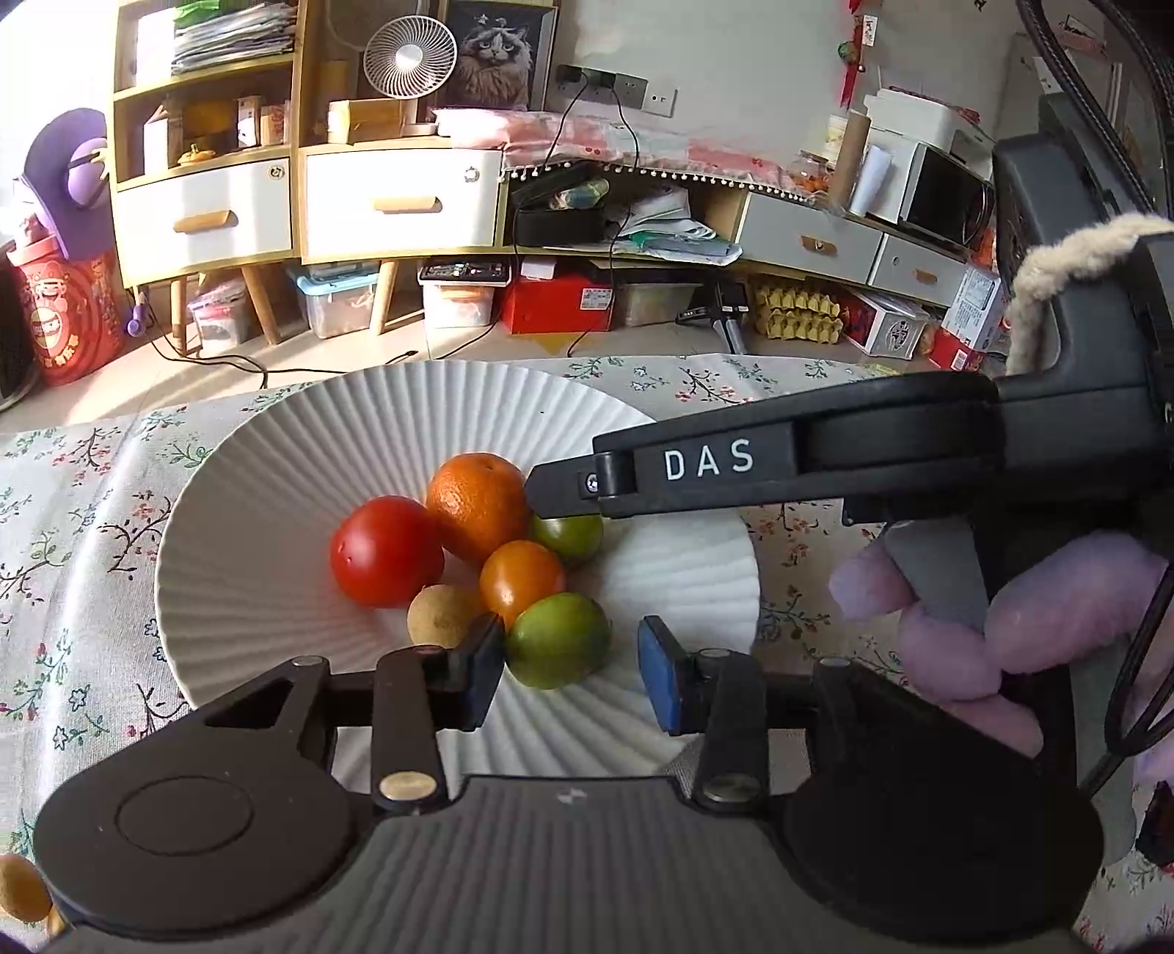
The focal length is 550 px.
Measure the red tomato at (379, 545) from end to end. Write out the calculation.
Actual size ≈ 3.5 cm
Edge pixels: (353, 511), (417, 593)
Apparent size = sqrt((417 - 353)^2 + (593 - 511)^2) = 104 px
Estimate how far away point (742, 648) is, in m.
0.15
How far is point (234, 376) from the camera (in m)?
0.86
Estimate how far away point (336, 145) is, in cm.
72.1
